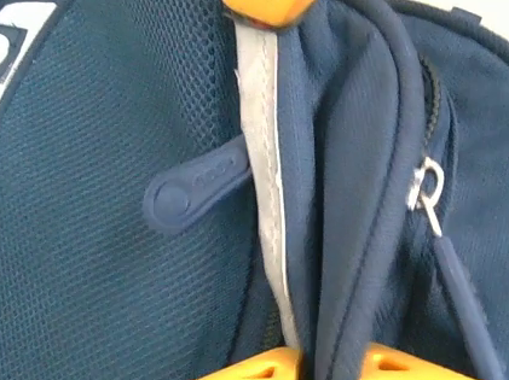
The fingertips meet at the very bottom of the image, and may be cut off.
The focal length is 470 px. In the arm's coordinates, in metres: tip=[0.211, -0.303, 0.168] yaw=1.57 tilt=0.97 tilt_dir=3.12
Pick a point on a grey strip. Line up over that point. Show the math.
Grey strip: pixel (262, 171)
Where the gripper would land: (321, 364)
Error right in the image ≈ -0.013 m
Error up in the image ≈ 0.034 m
Image right, in the arm's axes = (cos(yaw), sin(yaw)) = (cos(1.57), sin(1.57)) = (0.001, 1.000)
Image up, in the arm's axes = (-sin(yaw), cos(yaw)) = (-1.000, 0.001)
Move = error right × image right + error up × image up = -0.013 × (0.001, 1.000) + 0.034 × (-1.000, 0.001) = (-0.034, -0.013) m
New position = tip + move = (0.211, -0.303) + (-0.034, -0.013) = (0.177, -0.316) m
Distance to move = √((-0.034)² + (-0.013)²) = 0.036 m
Already lined up (within 0.02 m)? 0.036 ≥ 0.02, so no
